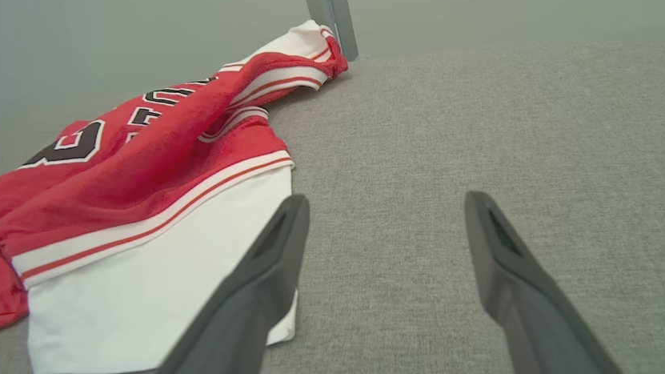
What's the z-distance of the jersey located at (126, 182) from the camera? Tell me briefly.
Close to 253 mm.
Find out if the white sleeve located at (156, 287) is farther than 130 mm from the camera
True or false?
true
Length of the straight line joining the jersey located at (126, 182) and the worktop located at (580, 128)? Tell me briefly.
Around 289 mm, point to point.
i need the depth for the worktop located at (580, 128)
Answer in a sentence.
The camera is 243 mm from the worktop located at (580, 128).
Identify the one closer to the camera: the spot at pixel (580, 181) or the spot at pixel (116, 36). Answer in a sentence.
The spot at pixel (580, 181) is closest.
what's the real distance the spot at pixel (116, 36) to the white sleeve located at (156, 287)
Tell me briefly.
approx 765 mm
